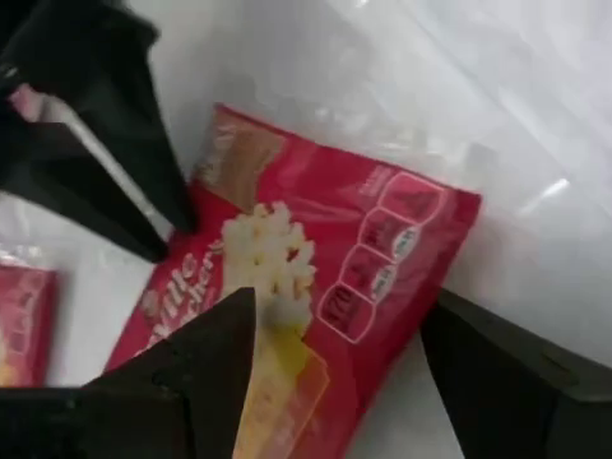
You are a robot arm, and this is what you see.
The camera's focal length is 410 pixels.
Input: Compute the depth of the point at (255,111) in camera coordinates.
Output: 15.0 centimeters
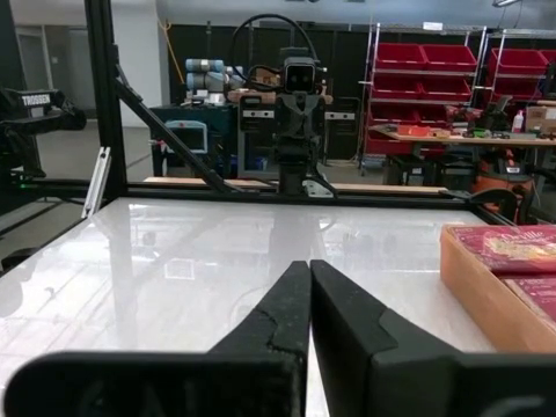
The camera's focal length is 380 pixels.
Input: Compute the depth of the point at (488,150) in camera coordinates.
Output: 313.2 centimeters
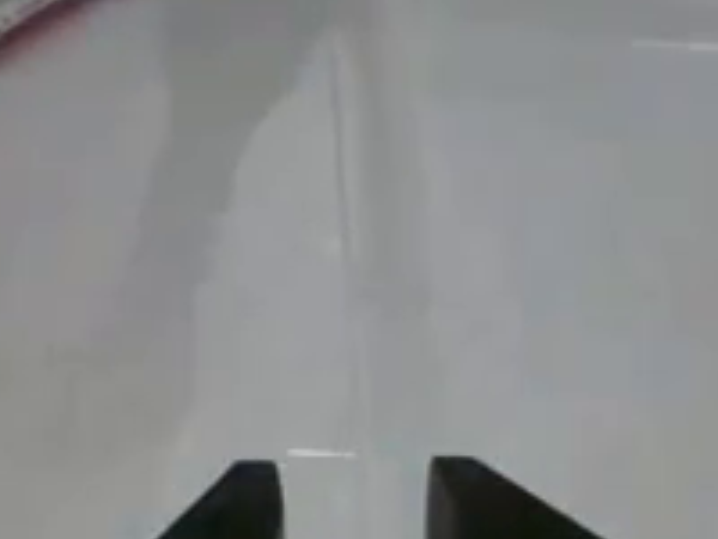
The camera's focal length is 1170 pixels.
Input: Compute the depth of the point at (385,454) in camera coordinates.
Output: 26.2 centimeters
